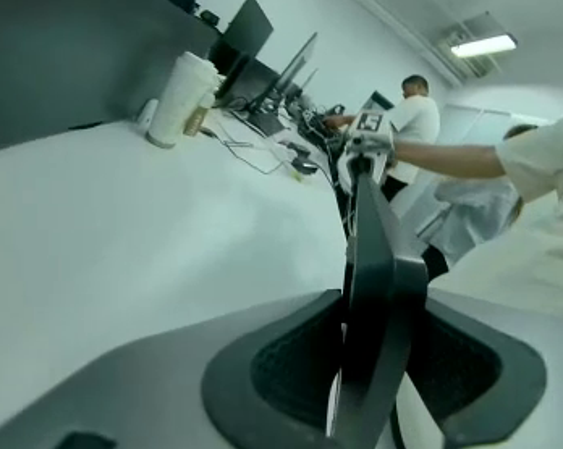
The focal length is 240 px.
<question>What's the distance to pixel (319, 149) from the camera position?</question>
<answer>1.56 meters</answer>
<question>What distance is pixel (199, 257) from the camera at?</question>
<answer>0.35 meters</answer>
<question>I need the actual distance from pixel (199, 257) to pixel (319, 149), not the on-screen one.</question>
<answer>1.37 meters</answer>
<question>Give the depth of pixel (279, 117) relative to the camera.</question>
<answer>1.65 meters</answer>
